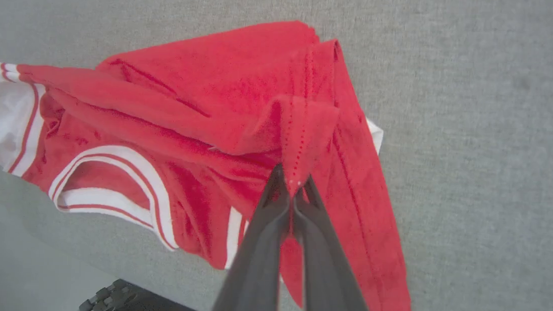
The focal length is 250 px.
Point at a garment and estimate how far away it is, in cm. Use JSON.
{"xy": [240, 82], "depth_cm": 15.9}
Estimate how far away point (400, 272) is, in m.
0.14
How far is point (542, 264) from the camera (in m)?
0.12
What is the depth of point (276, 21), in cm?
18.0
